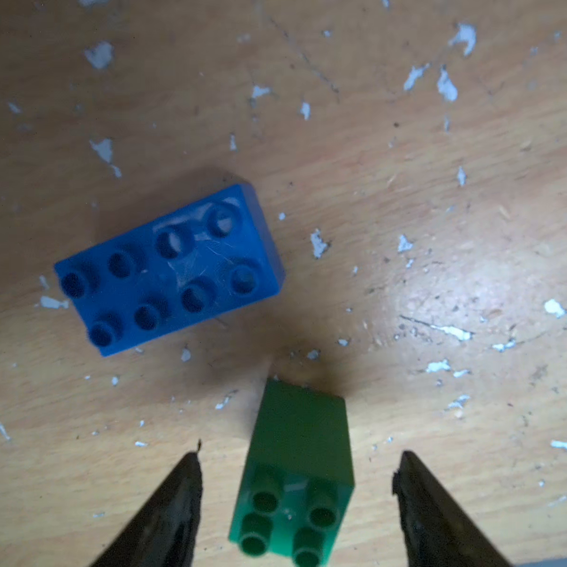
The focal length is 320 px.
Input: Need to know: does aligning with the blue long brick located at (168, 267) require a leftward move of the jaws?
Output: Yes
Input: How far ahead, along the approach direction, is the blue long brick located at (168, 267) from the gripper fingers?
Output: Around 2.3 cm forward.
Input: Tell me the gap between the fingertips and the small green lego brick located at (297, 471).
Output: My estimate: 0.7 cm.
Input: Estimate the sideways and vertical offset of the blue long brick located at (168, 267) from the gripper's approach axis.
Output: It's 3.5 cm left and 5.1 cm up in the gripper's frame.
